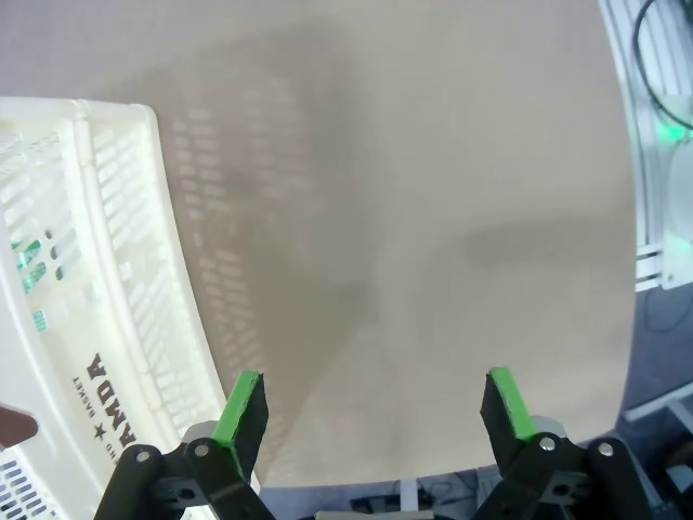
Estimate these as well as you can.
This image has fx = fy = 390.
Ranking point (x=462, y=384) and point (x=331, y=83) by depth, the farther comes out as point (x=462, y=384).
Of point (x=585, y=379) and point (x=452, y=137), the camera is closer to point (x=452, y=137).
When point (x=65, y=152) and point (x=352, y=27) are compared by camera distance, the farther is point (x=352, y=27).
The estimated depth of point (x=578, y=284) from the camera is 26.7 centimeters.
Taking depth into account, point (x=331, y=83) and point (x=462, y=384) are 24.7 centimeters apart.
distance from point (x=352, y=27) to point (x=452, y=137) is roughly 10.1 centimeters
The Euclidean distance from point (x=65, y=152) to point (x=578, y=284) measures 35.5 centimeters.
